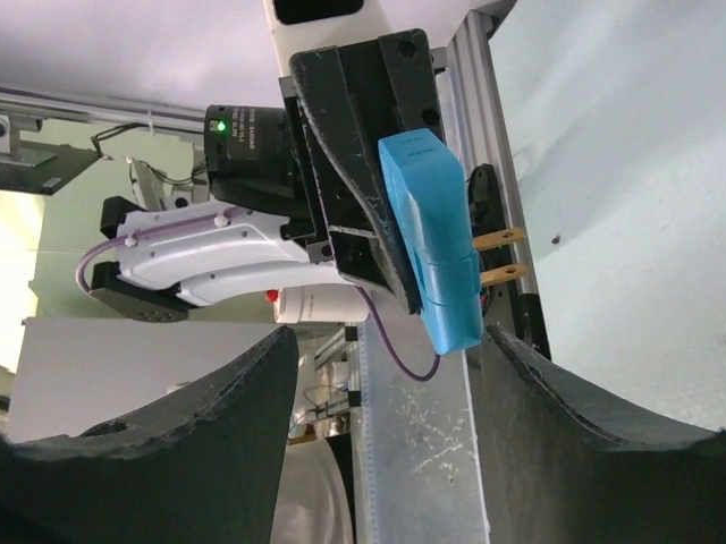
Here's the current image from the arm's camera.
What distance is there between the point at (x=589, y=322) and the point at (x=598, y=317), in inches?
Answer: It's about 0.4 inches.
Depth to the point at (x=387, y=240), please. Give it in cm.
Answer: Estimated at 17.1 centimeters.
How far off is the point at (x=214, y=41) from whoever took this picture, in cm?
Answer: Maybe 62.6 centimeters.
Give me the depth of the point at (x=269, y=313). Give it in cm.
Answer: Maybe 224.2 centimeters.
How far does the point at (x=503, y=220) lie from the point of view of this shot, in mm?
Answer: Maybe 498 millimeters.
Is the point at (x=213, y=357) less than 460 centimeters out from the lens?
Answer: Yes
